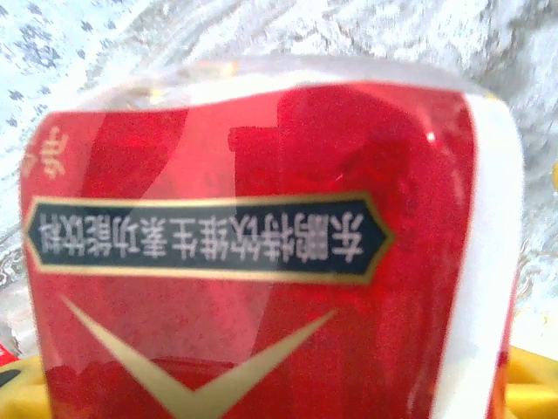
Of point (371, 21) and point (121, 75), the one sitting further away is point (121, 75).
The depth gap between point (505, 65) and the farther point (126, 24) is 13.8 cm.
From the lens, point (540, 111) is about 26.1 cm away.
